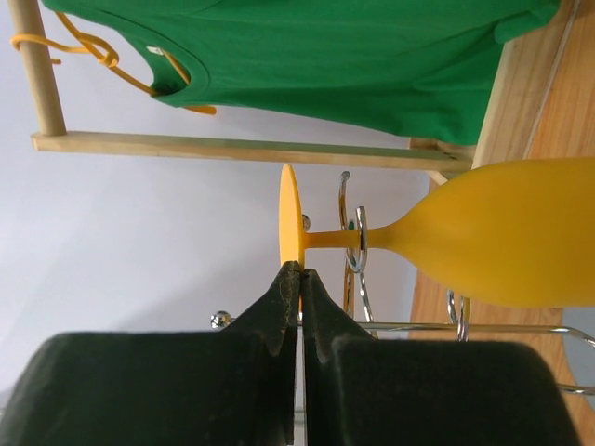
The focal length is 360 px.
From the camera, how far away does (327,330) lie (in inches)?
3.20

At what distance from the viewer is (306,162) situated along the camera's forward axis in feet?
1.577

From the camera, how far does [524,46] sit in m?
0.345

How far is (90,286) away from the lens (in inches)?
27.39

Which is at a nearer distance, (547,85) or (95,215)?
(547,85)

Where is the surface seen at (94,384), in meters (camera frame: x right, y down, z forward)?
(-0.018, 0.014, 0.032)

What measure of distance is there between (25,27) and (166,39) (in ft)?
0.552

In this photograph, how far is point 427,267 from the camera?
159mm

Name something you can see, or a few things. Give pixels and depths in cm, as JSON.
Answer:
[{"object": "rack", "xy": [363, 243], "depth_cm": 15.3}]

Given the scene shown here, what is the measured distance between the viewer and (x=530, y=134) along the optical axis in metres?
0.384

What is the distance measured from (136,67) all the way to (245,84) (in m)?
0.233

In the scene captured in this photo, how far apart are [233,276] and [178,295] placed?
117 mm

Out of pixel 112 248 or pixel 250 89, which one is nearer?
pixel 250 89

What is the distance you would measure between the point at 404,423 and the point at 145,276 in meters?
0.741

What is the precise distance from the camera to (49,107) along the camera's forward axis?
17.30 inches

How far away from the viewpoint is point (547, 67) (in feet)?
1.162

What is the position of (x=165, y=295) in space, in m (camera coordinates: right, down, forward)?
(-0.271, 0.137, 0.710)
